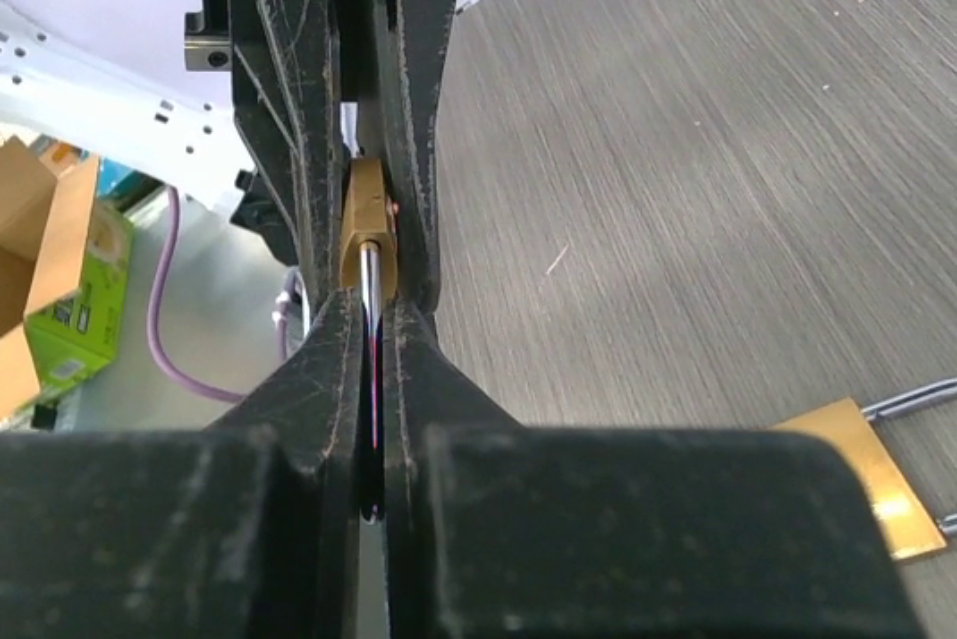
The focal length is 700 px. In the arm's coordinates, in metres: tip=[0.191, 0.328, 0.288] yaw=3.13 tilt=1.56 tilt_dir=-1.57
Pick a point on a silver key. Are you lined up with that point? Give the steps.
Silver key: pixel (369, 283)
Going straight down, the gripper lands at: (725, 571)
Offset right in the picture: about 0.007 m, after correcting for the viewing angle (in raw pixels, the point is left of the landing spot)
Offset up in the picture: about 0.000 m
Picture right, in the arm's axes = (cos(yaw), sin(yaw)) = (cos(3.13), sin(3.13)) = (-1.000, 0.012)
Picture up, in the arm's axes = (-sin(yaw), cos(yaw)) = (-0.012, -1.000)
Move = offset right * picture right + offset up * picture up = 0.007 * (-1.000, 0.012) + 0.000 * (-0.012, -1.000) = (-0.007, 0.000) m
Target = tip + move = (0.191, 0.328) + (-0.007, 0.000) = (0.184, 0.328) m
Distance to move = sqrt((-0.007)^2 + 0.000^2) = 0.007 m
Lined up (within 0.02 m)? 0.007 < 0.02, so yes
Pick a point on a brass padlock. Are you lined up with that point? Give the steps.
Brass padlock: pixel (365, 215)
Going straight down, the gripper lands at: (725, 571)
Offset right in the picture: about 0.006 m, after correcting for the viewing angle (in raw pixels, the point is left of the landing spot)
Offset up in the picture: about 0.017 m
Picture right, in the arm's axes = (cos(yaw), sin(yaw)) = (cos(3.13), sin(3.13)) = (-1.000, 0.012)
Picture up, in the arm's axes = (-sin(yaw), cos(yaw)) = (-0.012, -1.000)
Move = offset right * picture right + offset up * picture up = 0.006 * (-1.000, 0.012) + 0.017 * (-0.012, -1.000) = (-0.006, -0.017) m
Target = tip + move = (0.191, 0.328) + (-0.006, -0.017) = (0.185, 0.311) m
Distance to move = sqrt((-0.006)^2 + (-0.017)^2) = 0.018 m
Lined up (within 0.02 m)? 0.018 < 0.02, so yes
